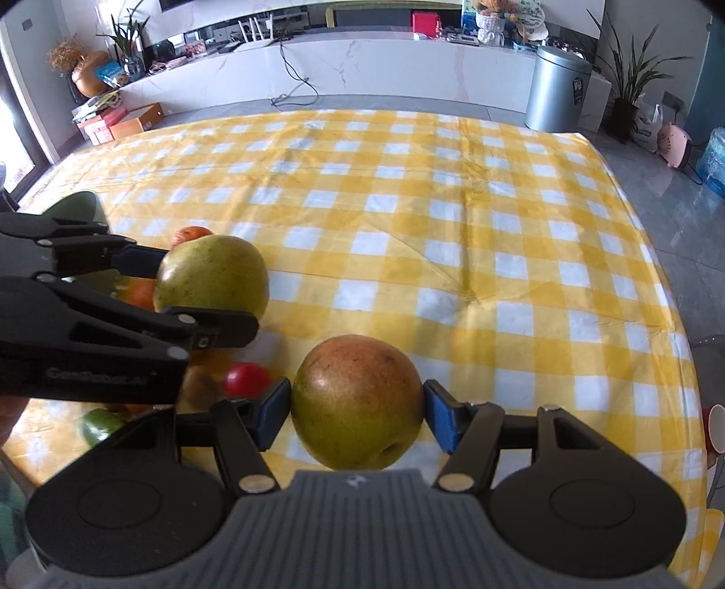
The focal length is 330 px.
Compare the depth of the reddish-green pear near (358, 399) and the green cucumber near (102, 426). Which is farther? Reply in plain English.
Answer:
Out of the reddish-green pear near (358, 399) and the green cucumber near (102, 426), the one further from the camera is the green cucumber.
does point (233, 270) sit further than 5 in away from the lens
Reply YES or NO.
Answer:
YES
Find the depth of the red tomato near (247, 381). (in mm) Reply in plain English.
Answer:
The range from the camera to the red tomato near (247, 381) is 203 mm.
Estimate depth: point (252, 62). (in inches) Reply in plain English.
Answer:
Point (252, 62) has a depth from the camera of 52.9 in.
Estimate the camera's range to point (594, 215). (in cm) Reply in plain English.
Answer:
The estimated depth of point (594, 215) from the camera is 30.0 cm.
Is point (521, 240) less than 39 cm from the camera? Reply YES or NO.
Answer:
YES
